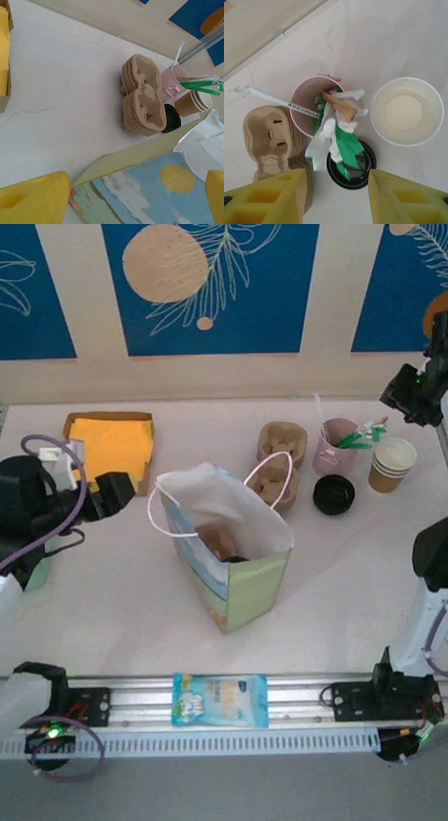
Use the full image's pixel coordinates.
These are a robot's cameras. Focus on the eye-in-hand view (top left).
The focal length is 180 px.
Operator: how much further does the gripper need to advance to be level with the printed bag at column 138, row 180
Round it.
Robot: Around 0.06 m forward.
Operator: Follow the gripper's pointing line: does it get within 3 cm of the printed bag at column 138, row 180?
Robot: Nope
